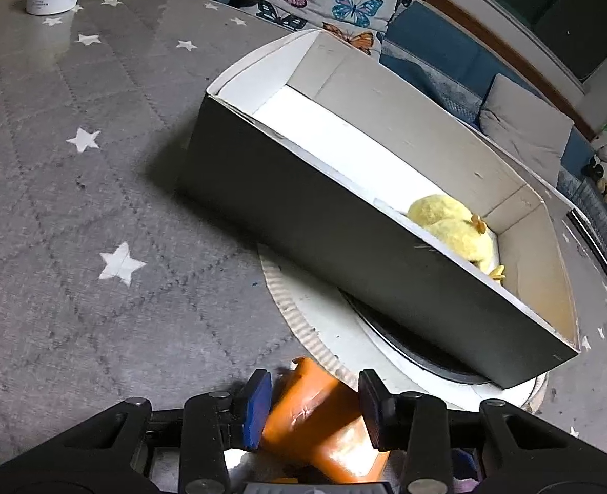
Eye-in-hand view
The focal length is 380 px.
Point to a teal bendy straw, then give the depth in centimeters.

I can't see the teal bendy straw here.

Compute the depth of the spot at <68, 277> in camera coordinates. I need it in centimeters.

15.7 cm

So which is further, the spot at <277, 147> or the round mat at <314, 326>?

The round mat at <314, 326>

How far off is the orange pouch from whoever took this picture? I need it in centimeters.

13.7 cm

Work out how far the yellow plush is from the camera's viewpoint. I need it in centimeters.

23.6 cm

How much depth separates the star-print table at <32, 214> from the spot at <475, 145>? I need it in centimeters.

15.6 cm

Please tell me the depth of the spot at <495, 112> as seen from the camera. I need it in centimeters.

174.8 cm

